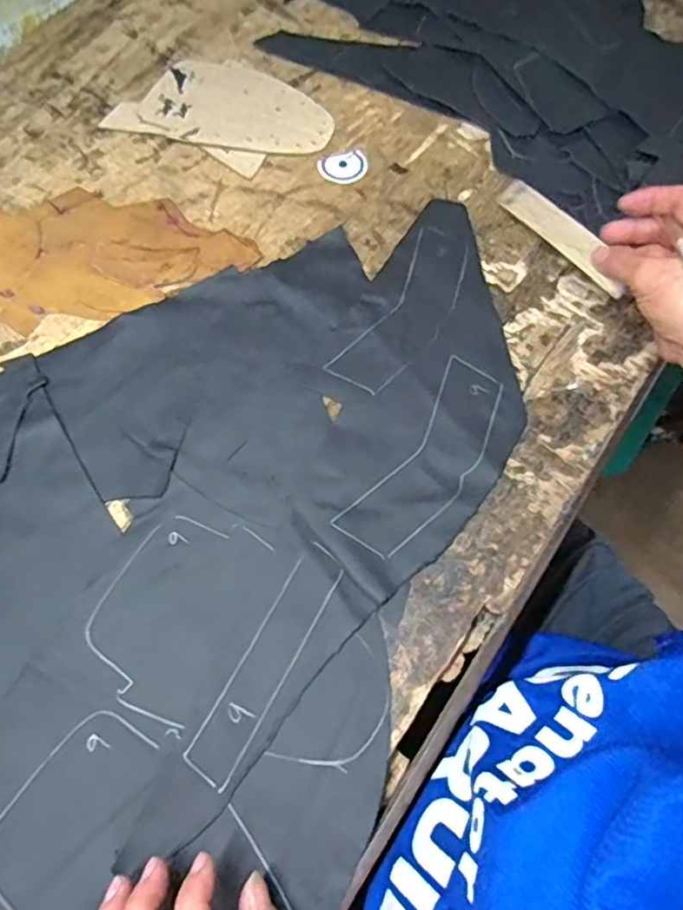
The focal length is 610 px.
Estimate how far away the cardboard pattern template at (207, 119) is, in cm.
51.8
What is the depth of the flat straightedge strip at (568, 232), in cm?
43.6
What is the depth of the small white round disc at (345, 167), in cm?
49.5
